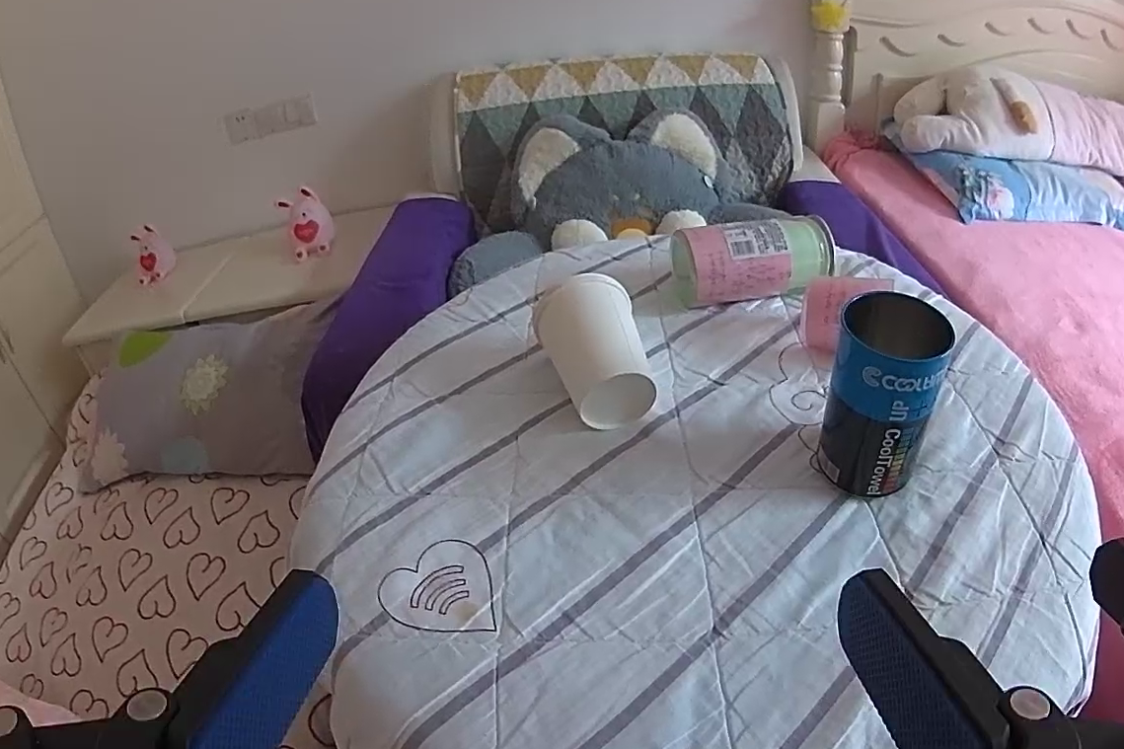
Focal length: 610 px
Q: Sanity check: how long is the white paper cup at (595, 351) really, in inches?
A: 4.3 inches.
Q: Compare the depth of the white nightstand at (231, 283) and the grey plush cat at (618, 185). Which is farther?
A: The white nightstand.
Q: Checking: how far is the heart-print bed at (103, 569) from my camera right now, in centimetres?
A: 83.7 centimetres.
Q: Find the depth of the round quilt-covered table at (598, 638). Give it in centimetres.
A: 28.9 centimetres.
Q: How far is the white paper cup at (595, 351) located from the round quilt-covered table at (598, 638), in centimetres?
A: 18.0 centimetres.
